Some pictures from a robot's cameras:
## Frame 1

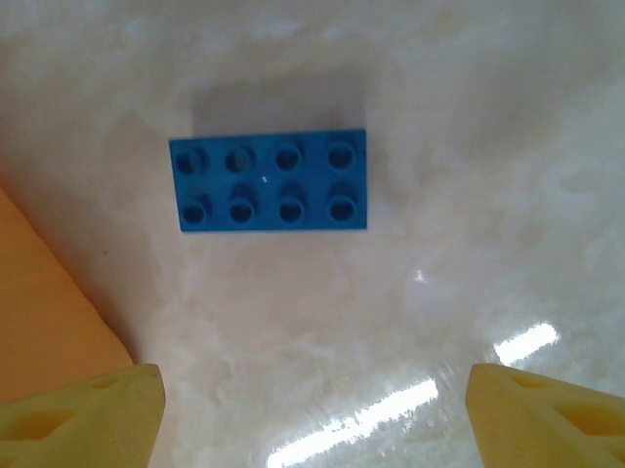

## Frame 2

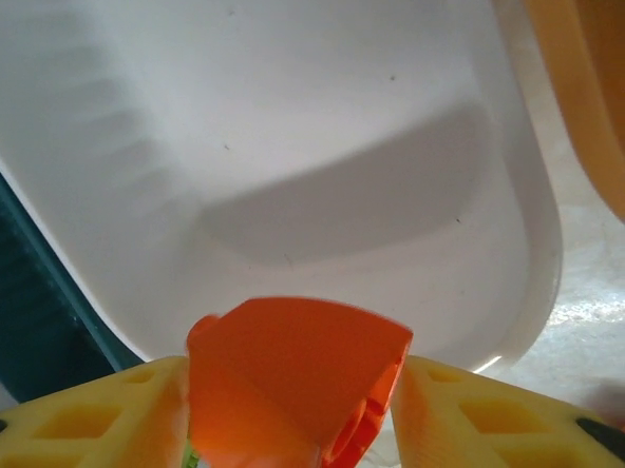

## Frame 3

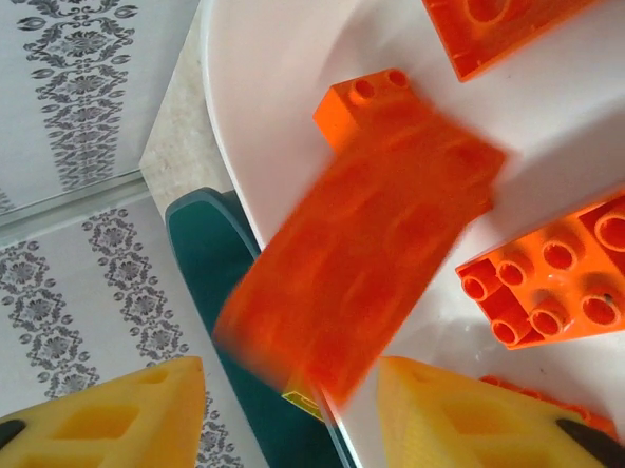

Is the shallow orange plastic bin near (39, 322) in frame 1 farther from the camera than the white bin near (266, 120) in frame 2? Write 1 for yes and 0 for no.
0
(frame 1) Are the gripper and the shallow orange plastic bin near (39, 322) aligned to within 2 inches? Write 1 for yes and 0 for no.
0
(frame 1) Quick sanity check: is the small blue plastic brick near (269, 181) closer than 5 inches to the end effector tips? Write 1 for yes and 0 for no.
1
